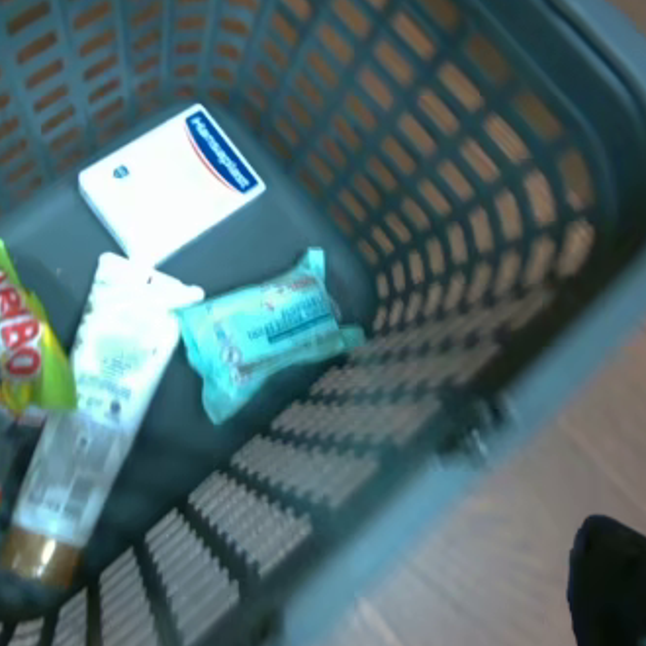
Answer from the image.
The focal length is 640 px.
In the photo, do the fingertips sit to the right or to the left of the white box at (165, 186)? -> Right.
is the candy bag at (257, 331) left of your jaws? True or false? -> False.
What vertical direction in the picture is the candy bag at (257, 331) from the white box at (165, 186), up or down? -> Down.
